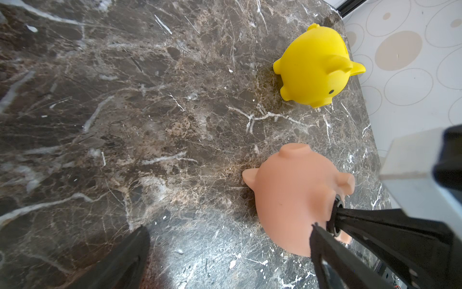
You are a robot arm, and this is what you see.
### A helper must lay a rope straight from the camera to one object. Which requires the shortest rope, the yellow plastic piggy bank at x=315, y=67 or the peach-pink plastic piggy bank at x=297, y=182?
The peach-pink plastic piggy bank.

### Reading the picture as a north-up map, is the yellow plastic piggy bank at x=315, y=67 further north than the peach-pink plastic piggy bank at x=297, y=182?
Yes.

